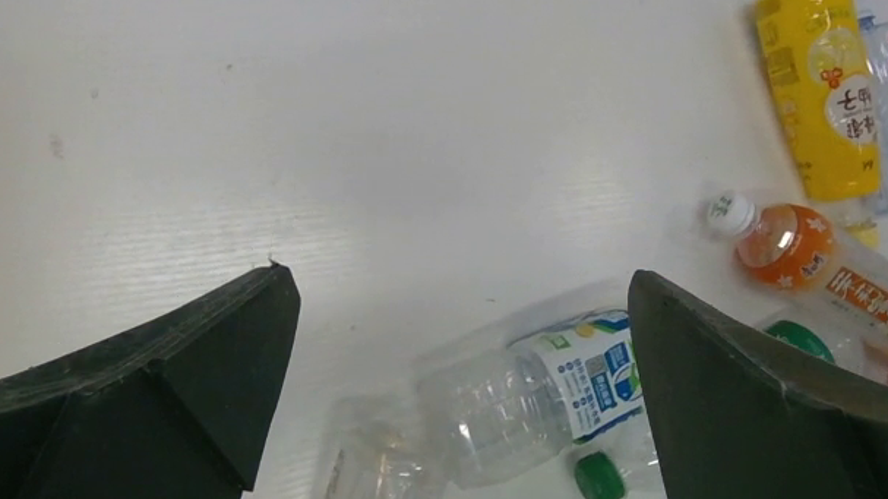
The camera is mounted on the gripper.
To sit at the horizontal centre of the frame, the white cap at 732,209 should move left.
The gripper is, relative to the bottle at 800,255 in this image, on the left.
